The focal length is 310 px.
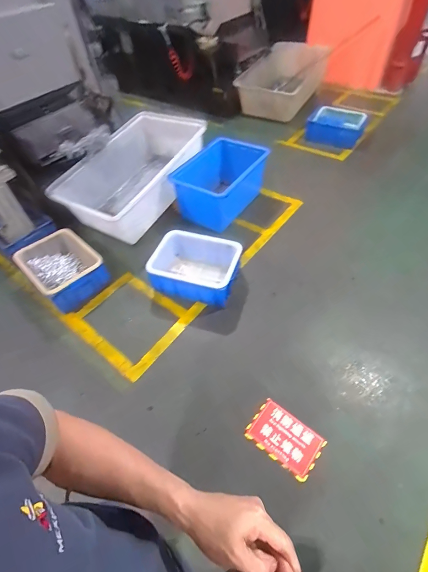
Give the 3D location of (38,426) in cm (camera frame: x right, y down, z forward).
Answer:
(-20.2, 16.1, 35.1)

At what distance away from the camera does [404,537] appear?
3.479 feet

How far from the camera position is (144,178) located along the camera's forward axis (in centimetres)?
237.8

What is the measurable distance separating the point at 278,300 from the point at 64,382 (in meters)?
1.170

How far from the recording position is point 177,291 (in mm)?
1678

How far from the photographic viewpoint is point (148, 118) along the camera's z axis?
2.173m

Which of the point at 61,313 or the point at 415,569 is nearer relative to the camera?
the point at 415,569

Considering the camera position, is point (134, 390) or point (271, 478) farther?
point (134, 390)

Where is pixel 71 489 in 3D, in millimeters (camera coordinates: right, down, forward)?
(-187, 267, 402)

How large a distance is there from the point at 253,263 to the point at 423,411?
111.7cm

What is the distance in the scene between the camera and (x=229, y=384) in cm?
140.8

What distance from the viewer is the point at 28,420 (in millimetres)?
344

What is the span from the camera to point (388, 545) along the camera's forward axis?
105.1cm

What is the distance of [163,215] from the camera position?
2209mm

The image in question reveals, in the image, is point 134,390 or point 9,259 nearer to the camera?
point 134,390

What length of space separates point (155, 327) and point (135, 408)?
43.0cm

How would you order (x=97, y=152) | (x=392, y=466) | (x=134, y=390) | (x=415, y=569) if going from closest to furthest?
(x=415, y=569) < (x=392, y=466) < (x=134, y=390) < (x=97, y=152)

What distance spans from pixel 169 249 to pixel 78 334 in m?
0.684

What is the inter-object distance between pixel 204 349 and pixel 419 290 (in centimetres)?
125.2

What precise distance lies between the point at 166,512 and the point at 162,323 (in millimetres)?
1333

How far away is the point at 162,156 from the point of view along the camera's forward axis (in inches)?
95.66

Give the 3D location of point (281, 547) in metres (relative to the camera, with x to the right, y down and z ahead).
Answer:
(0.079, 0.302, 0.355)

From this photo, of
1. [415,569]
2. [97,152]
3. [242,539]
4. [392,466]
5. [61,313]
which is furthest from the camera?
[97,152]
